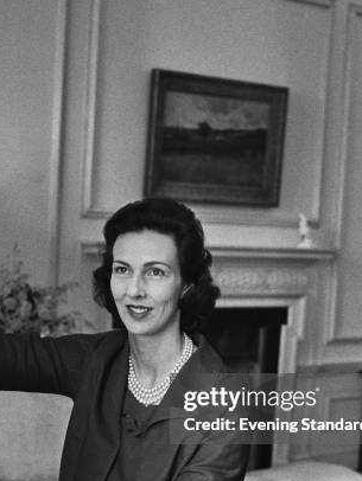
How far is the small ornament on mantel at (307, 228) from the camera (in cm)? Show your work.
Endpoints: (303, 213), (306, 248)
Actual size ≈ 23.7 cm
Apparent size = √((306 - 303)² + (248 - 213)²) = 35 px
Focal length ≈ 1000 px
Distance from the camera = focal length × actual size / apparent size = 1000 × 23.7 / 35 = 677.1 cm
